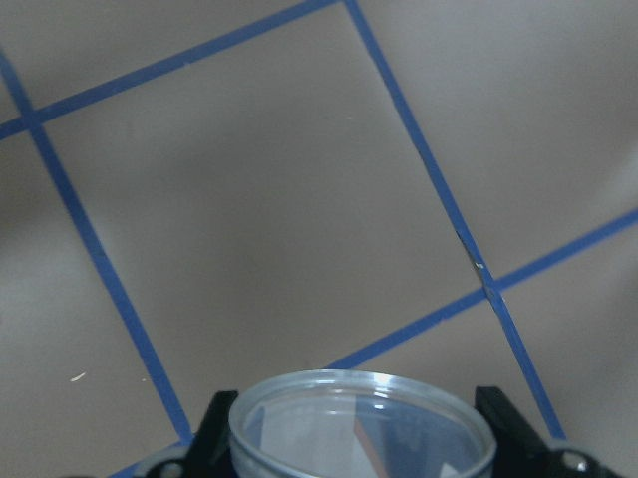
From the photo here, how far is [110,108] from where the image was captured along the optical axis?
0.311 m

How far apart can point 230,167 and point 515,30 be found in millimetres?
246

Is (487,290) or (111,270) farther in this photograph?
(487,290)

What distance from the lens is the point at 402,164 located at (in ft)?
1.117

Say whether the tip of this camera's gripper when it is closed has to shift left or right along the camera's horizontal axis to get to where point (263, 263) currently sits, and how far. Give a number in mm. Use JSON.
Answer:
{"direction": "left", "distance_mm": 51}

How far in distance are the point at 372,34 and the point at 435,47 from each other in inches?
1.94

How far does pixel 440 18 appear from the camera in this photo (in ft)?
1.153

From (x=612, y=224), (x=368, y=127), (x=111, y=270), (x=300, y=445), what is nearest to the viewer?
(x=300, y=445)

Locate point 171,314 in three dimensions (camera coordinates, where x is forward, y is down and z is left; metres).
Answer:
(0.310, 0.049, 0.099)

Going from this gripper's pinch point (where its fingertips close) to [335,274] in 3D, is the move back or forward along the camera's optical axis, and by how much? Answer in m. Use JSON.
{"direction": "forward", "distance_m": 0.168}

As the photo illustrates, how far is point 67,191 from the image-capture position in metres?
0.304

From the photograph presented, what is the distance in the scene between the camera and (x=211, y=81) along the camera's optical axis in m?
0.323

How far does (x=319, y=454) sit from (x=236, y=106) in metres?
0.239

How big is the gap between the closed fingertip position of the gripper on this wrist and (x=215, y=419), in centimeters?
5.2

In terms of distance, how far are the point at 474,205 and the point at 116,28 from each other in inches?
11.13

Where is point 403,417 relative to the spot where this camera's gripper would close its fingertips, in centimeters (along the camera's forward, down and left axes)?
(1.8, 1.1, -2.0)

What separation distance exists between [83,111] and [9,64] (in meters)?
0.056

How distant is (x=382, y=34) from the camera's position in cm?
34.4

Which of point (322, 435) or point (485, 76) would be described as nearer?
point (322, 435)

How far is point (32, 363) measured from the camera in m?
0.295

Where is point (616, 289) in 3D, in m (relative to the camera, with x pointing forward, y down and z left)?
(0.361, 0.038, -0.232)

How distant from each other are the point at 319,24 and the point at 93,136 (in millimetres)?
177

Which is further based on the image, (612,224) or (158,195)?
(612,224)

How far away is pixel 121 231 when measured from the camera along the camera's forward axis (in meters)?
0.308

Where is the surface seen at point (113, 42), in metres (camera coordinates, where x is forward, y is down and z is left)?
(0.314, -0.135, 0.141)

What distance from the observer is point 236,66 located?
0.326 m

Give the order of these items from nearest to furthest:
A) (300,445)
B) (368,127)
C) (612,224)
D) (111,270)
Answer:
(300,445), (111,270), (368,127), (612,224)
